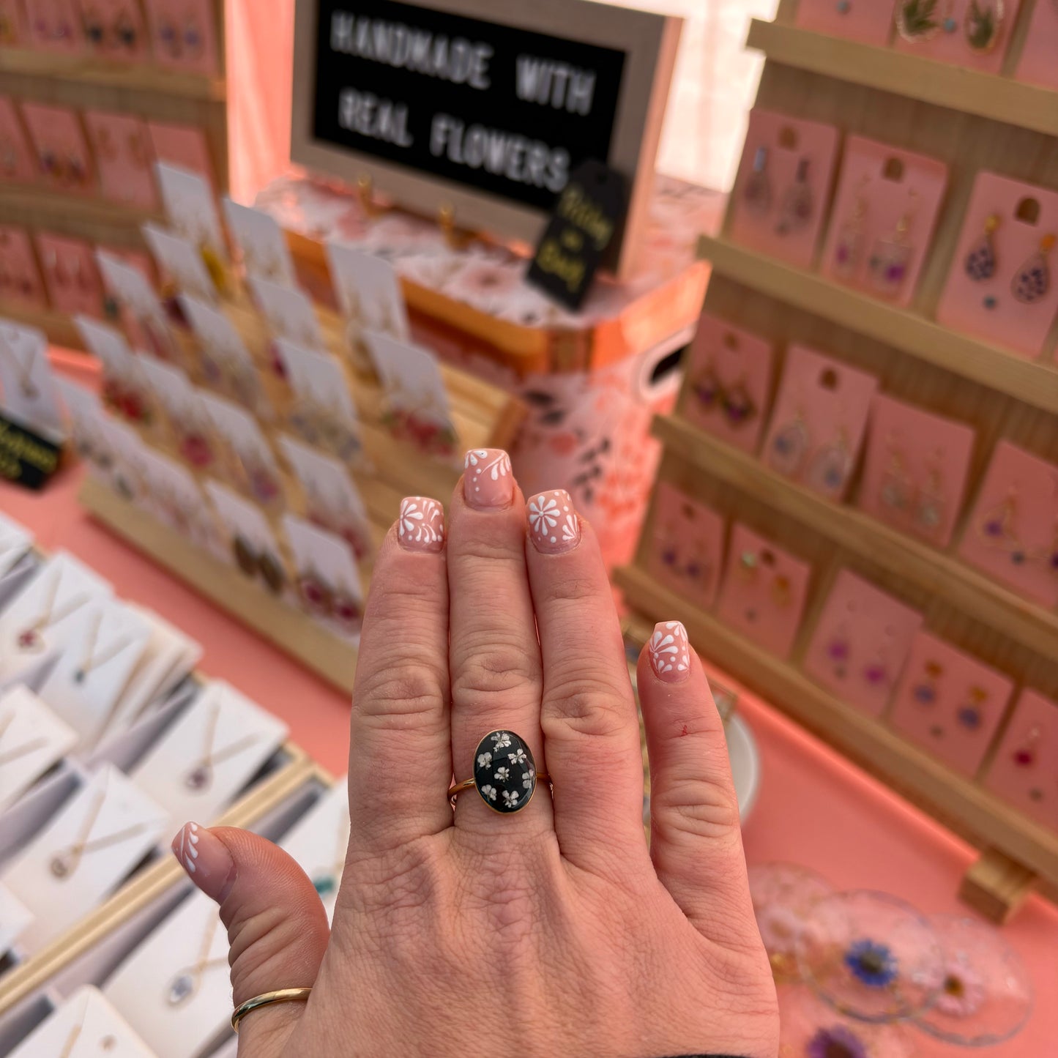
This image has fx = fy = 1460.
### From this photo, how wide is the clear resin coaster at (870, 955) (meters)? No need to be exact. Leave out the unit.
0.08

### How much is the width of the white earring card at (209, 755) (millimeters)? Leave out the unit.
56

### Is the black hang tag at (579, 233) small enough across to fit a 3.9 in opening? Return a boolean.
true

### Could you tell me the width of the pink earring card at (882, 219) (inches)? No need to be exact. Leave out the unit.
2

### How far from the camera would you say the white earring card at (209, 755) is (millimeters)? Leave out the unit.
872

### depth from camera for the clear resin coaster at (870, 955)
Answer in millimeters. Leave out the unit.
812

